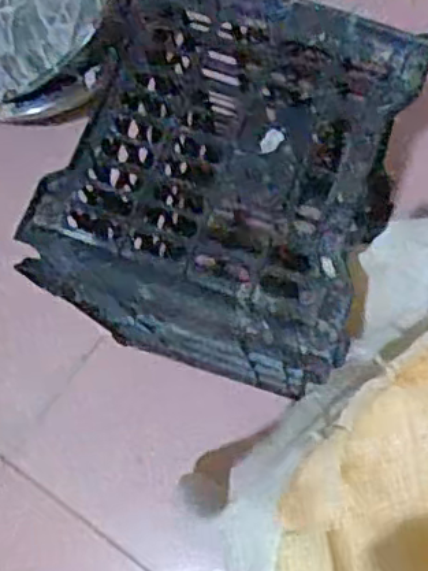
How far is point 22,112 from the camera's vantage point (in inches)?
39.96

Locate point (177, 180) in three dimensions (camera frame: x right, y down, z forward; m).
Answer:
(-0.030, -0.089, 0.653)

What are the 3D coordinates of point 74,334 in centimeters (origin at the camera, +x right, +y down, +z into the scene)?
(-18.8, 6.6, 110.0)

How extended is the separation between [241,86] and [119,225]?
0.514 ft

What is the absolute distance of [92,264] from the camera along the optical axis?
2.088 feet

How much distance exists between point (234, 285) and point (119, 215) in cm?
11.6

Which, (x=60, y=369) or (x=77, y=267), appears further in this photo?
(x=60, y=369)

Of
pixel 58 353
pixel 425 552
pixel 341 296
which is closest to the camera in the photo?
pixel 425 552

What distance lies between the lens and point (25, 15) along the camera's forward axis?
115.8cm

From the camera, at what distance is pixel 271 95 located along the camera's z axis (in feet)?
2.162

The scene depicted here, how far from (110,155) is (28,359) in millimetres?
499

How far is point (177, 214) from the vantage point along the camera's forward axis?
2.120ft

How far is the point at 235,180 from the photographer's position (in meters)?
0.647

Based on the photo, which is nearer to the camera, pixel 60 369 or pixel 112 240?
pixel 112 240

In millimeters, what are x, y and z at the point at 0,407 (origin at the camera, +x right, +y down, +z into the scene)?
(-282, 161, 1089)

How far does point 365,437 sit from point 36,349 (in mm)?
636

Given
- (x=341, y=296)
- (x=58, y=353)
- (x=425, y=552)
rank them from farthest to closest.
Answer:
(x=58, y=353), (x=341, y=296), (x=425, y=552)

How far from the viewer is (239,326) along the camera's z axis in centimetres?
61.6

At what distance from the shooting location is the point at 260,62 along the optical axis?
664 millimetres

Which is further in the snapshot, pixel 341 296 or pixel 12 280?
pixel 12 280

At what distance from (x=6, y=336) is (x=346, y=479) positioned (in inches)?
25.82

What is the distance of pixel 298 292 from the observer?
61.8 cm

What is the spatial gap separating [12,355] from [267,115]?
1.926ft
